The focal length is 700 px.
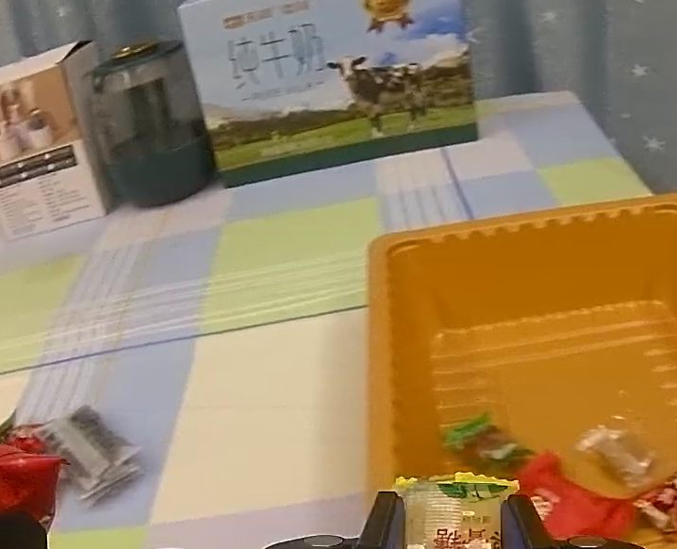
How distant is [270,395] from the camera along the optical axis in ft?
1.48

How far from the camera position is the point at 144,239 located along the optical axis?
2.278 ft

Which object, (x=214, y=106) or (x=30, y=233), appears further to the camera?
(x=30, y=233)

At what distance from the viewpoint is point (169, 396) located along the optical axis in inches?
18.60

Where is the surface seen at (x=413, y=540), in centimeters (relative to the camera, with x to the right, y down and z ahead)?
(1.3, 4.9, 12.5)

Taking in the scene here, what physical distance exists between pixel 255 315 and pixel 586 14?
24.23 inches

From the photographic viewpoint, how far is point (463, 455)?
359mm

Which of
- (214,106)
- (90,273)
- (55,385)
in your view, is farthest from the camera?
(214,106)

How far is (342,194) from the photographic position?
26.66 inches

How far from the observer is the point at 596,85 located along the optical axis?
891mm

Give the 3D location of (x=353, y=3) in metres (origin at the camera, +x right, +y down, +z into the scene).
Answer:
(0.007, -0.267, 0.661)

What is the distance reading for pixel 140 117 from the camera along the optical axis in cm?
71.3

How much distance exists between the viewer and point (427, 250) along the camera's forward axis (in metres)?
0.45

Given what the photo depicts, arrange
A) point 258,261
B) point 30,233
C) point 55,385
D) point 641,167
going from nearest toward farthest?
point 55,385
point 258,261
point 30,233
point 641,167

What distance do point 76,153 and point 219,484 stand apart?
0.48m

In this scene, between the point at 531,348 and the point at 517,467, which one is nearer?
the point at 517,467

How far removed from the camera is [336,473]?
37.9cm

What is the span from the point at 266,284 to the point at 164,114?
0.28 m

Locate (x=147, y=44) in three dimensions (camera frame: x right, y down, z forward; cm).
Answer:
(-20.7, -24.3, 70.4)

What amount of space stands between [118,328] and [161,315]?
39 millimetres

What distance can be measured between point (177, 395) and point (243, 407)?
0.06 meters

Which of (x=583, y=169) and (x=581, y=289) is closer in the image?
(x=581, y=289)

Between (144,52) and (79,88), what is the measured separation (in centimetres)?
8.9
